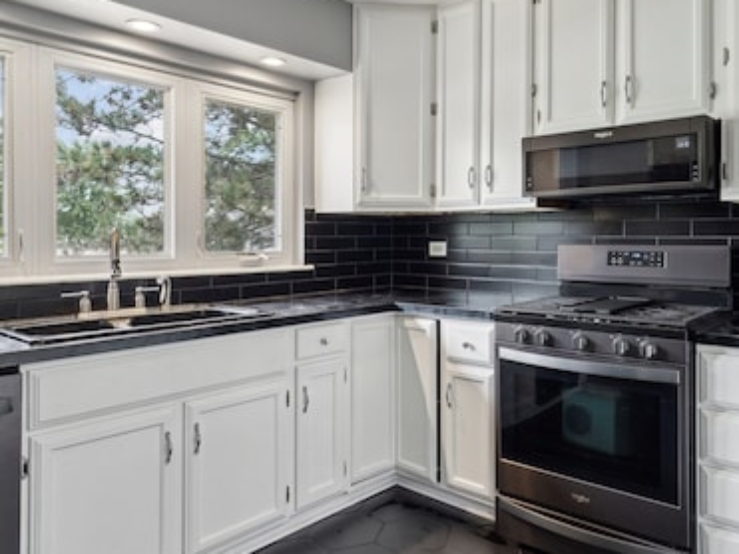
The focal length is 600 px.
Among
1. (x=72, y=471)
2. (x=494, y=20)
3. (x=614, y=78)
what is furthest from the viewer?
(x=494, y=20)

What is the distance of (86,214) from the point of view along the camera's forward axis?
2.59 m

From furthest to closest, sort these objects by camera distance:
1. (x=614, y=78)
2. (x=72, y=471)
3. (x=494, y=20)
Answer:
(x=494, y=20)
(x=614, y=78)
(x=72, y=471)

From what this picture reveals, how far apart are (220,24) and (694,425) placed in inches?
92.1

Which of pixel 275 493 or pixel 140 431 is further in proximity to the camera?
pixel 275 493

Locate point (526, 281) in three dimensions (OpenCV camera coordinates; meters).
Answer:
(0.81, 0.02, 2.99)

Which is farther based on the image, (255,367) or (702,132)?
(255,367)

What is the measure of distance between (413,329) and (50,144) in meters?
1.65

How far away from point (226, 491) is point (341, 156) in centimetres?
167

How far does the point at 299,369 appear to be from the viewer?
8.27ft

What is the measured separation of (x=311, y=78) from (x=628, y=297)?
1959mm

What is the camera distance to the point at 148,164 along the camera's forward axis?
279 centimetres

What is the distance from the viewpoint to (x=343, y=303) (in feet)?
9.10

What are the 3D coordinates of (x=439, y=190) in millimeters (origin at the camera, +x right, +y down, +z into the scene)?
(364, -442, 3004)

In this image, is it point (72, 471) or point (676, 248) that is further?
point (676, 248)

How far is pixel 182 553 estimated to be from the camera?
7.18 ft

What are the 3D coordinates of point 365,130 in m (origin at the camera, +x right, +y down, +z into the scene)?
(-0.01, -0.75, 3.05)

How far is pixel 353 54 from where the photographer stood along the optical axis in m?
3.02

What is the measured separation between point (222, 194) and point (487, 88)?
138 cm

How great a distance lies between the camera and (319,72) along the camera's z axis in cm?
308

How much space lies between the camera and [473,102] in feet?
9.31

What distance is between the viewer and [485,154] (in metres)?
2.80

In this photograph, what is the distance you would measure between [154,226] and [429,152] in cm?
133
